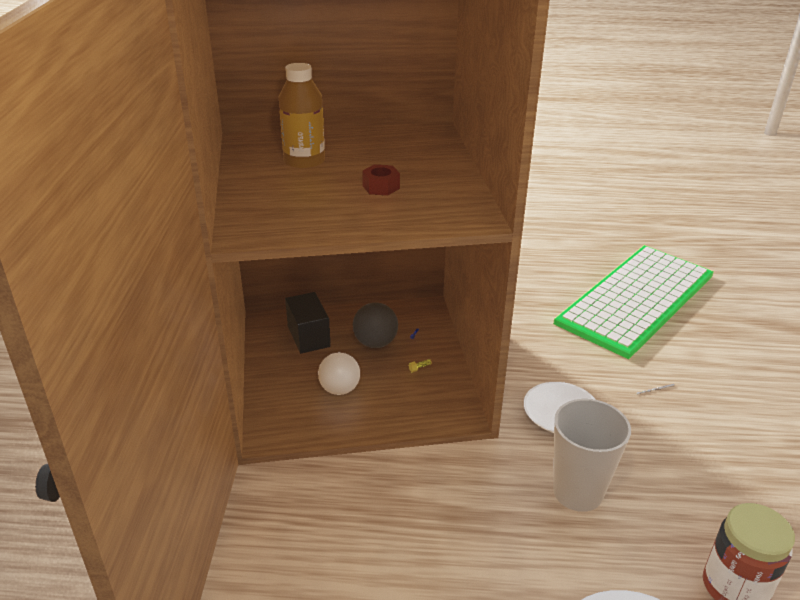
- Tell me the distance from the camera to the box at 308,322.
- 1091 millimeters
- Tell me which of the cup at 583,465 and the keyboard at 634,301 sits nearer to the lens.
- The cup
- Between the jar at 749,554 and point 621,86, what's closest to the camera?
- The jar at 749,554
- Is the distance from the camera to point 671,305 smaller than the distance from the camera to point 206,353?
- No
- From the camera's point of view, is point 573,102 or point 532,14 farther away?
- Point 573,102
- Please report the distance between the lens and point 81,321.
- 495 millimeters
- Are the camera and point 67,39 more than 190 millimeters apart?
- Yes
